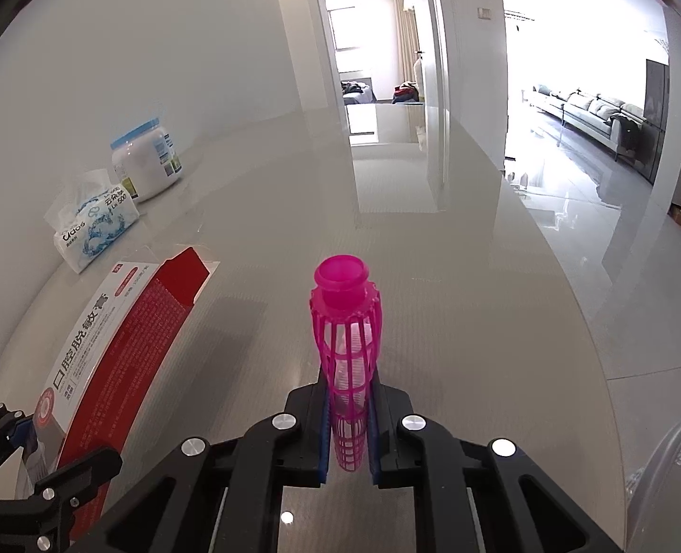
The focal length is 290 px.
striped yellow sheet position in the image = Not found
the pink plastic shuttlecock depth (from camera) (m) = 0.08
